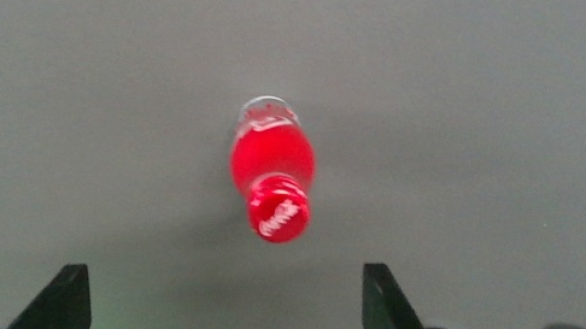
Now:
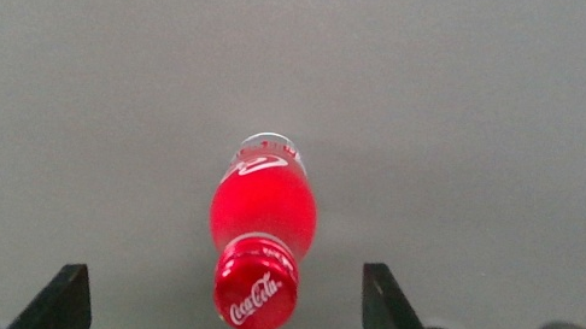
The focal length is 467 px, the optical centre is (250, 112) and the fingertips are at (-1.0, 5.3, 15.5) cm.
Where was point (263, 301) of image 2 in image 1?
[284, 219]
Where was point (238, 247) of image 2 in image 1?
[263, 183]
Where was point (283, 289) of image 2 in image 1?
[298, 211]
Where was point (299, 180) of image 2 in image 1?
[302, 136]
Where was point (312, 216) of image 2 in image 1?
[312, 165]
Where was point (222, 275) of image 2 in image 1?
[251, 203]
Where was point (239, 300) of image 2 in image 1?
[266, 218]
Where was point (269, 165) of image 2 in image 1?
[279, 123]
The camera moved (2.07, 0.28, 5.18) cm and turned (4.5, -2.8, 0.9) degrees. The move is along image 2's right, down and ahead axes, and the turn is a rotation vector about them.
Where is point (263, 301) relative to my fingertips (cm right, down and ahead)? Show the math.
In image 1: (284, 219)
Lens distortion: small
Without the rotation = (284, 219) rotated by (-4.5, 2.8, -0.9) degrees = (310, 258)
Shift in x = 310 - 263 = 47 px
Pixels from centre = 310 - 250 = 60 px
Depth = (focal length · move right - pixels from centre · move ahead) / shift = (467 · 2.07 - 60 · 5.18) / 47 = (966.69 - 310.8) / 47 = 655.89 / 47 = 14.0 cm
Right of the camera = (x - centre x) · depth / focal length = (263 - 250) · 14.0 / 467 = 0.4 cm
Down from the camera = (y - centre y) · depth / focal length = (301 - 112) · 14.0 / 467 = 5.7 cm
Offset = (right, down, depth) - fingertips = (0.4, 5.7, 14.0) - (-1.0, 5.3, 15.5) = (1.4, 0.4, -1.5) cm
Between the fingers? yes
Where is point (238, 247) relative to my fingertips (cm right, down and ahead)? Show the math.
In image 1: (263, 183)
Lens distortion: small
Without the rotation = (263, 183) rotated by (-4.5, 2.8, -0.9) degrees = (288, 221)
Shift in x = 288 - 238 = 50 px
Pixels from centre = 288 - 250 = 38 px
Depth = (focal length · move right - pixels from centre · move ahead) / shift = (467 · 2.07 - 38 · 5.18) / 50 = (966.69 - 196.84) / 50 = 769.85 / 50 = 15.4 cm
Right of the camera = (x - centre x) · depth / focal length = (238 - 250) · 15.4 / 467 = -0.4 cm
Down from the camera = (y - centre y) · depth / focal length = (247 - 112) · 15.4 / 467 = 4.5 cm
Offset = (right, down, depth) - fingertips = (-0.4, 4.5, 15.4) - (-1.0, 5.3, 15.5) = (0.6, -0.8, -0.1) cm
Between the fingers? yes
